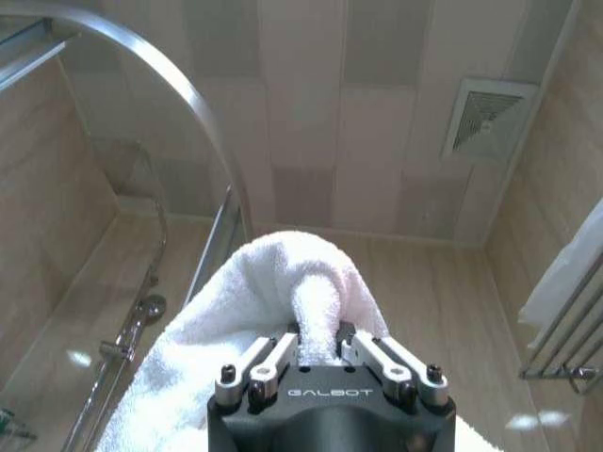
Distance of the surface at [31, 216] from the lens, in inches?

Approximately 48.1 inches.

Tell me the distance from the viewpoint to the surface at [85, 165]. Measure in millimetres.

Somewhere near 1474 millimetres.

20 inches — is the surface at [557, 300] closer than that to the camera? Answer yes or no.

No

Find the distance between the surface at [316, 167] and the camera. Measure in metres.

The camera is 1.456 metres from the surface at [316, 167].

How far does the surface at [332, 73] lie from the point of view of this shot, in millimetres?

About 1238 millimetres.

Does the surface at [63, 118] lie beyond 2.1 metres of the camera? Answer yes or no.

No

